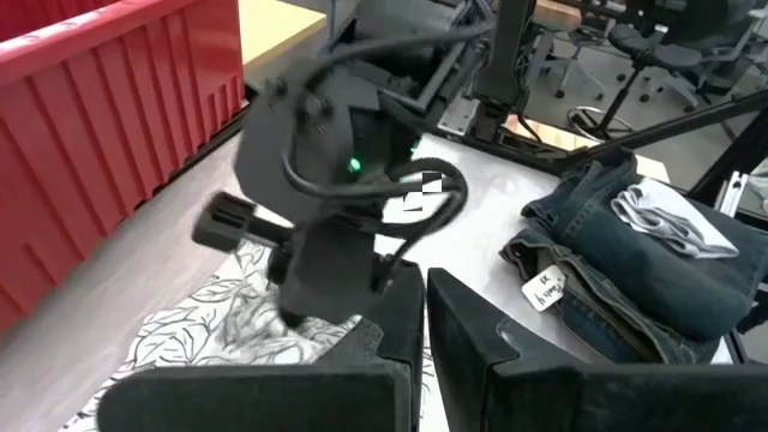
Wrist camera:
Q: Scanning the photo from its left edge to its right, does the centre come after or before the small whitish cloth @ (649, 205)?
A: Before.
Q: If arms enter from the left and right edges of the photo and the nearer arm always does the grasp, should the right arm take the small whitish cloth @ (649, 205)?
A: Yes.
